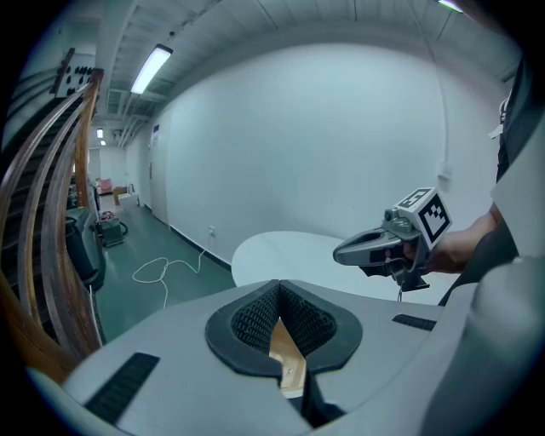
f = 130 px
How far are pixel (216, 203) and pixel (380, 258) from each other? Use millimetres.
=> The distance is about 1299 millimetres.
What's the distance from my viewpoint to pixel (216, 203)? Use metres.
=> Roughly 1.206 metres.
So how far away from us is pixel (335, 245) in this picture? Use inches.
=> Approximately 26.1 inches.
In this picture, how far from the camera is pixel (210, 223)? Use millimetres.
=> Close to 1316 millimetres.
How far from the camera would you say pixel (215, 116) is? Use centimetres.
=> Estimated at 100.1 centimetres.
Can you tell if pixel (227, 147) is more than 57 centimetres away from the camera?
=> yes
